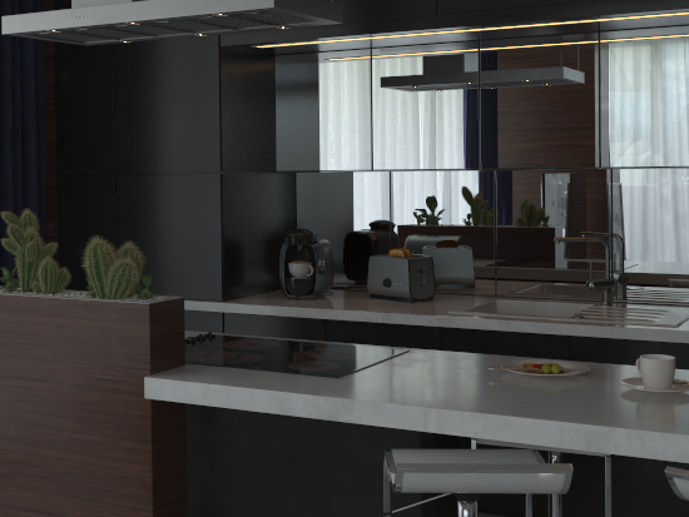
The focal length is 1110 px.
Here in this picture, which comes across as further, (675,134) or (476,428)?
(675,134)

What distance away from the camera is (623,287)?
15.5ft

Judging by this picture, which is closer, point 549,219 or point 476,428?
point 476,428

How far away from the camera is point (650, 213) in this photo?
4649 millimetres

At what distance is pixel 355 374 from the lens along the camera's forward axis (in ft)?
10.3

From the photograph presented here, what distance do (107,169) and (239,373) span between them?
2160mm

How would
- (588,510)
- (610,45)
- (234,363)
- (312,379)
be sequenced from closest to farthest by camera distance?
(312,379)
(234,363)
(588,510)
(610,45)

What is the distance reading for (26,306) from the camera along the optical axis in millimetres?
3304

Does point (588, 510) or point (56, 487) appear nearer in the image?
point (56, 487)

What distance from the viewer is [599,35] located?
448 centimetres

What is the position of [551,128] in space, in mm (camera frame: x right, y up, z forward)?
(843, 535, 4596)

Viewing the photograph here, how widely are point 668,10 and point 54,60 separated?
277cm

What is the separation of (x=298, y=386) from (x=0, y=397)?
1028 millimetres

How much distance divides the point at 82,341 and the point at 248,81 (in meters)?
2.03

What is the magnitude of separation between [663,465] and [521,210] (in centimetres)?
130

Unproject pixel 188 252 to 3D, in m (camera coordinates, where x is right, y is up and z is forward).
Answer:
(-0.69, 0.03, 4.85)

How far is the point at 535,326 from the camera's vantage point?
4169mm

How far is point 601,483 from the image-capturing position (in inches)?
163

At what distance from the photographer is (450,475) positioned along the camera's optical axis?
242 cm

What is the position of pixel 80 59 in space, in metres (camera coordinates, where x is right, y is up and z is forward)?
(-1.23, 0.93, 5.04)

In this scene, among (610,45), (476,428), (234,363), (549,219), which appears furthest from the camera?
(549,219)

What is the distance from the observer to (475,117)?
4731mm

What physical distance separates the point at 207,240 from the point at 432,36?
4.26ft
